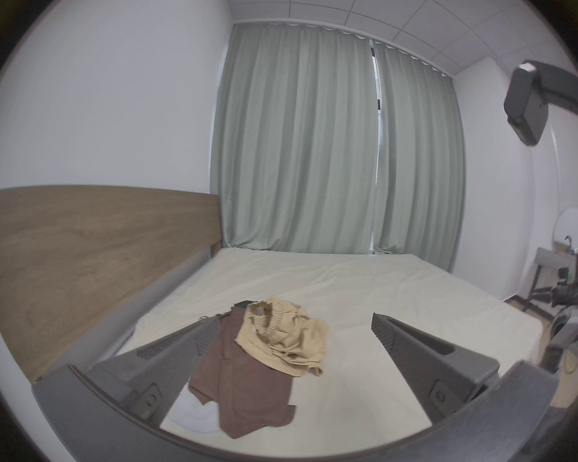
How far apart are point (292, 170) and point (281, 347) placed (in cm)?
128.0

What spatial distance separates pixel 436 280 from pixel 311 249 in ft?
3.52

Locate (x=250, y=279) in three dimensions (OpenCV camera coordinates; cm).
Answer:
(-21.5, 26.8, 88.3)

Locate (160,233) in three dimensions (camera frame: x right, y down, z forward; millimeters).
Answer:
(-577, 7, 626)

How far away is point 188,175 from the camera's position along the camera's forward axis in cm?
96.4

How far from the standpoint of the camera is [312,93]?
48.84 inches

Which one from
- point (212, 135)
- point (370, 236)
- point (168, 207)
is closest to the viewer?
point (168, 207)

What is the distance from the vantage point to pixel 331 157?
4.404ft

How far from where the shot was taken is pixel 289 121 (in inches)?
50.60

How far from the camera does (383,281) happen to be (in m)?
0.92

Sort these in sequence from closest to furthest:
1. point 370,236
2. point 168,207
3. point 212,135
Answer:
point 168,207, point 212,135, point 370,236

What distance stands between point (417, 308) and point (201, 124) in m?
1.80

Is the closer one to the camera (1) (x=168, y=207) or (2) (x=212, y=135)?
(1) (x=168, y=207)

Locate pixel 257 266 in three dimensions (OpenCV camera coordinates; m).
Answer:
(-0.214, 0.238, 1.086)

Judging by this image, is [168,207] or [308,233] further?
[308,233]

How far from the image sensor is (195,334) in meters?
0.07

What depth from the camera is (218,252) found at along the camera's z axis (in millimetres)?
1353

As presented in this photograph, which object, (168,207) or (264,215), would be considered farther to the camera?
(264,215)

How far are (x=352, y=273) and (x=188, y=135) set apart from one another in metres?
1.45

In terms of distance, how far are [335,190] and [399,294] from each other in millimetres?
994

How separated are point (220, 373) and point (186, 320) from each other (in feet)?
1.00

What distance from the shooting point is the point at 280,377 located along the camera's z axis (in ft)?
1.05

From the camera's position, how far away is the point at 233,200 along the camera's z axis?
139.8 cm
